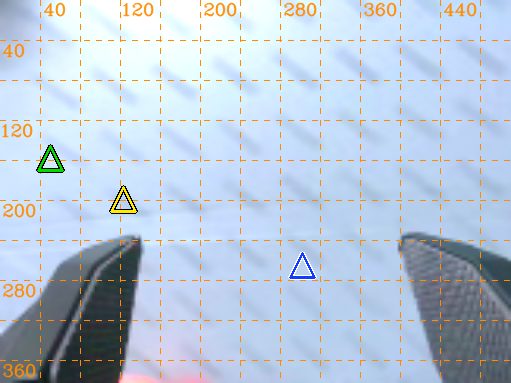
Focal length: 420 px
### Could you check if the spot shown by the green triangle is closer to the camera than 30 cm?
yes

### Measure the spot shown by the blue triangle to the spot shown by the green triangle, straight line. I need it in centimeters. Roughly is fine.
17

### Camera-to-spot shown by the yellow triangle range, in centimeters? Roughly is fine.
26

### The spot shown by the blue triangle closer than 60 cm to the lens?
yes

